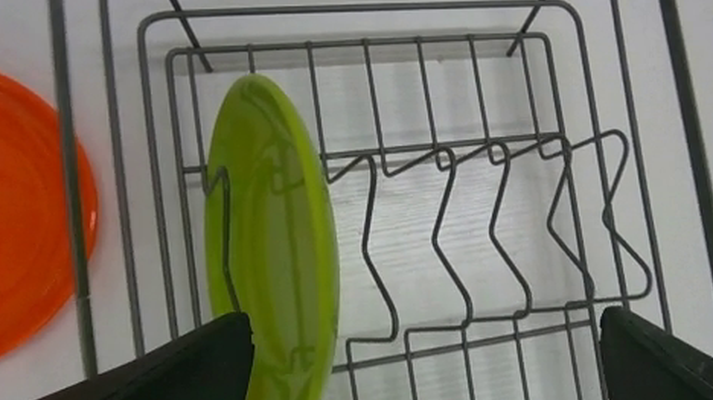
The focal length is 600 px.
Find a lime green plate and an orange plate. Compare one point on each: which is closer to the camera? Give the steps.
Lime green plate: pixel (282, 259), depth ~ 22.0 cm
Orange plate: pixel (14, 282), depth ~ 29.0 cm
Comparison: 22.0 < 29.0
Closer to the camera: lime green plate
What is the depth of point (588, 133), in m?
0.38
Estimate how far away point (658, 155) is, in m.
0.39
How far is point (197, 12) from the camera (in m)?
0.28
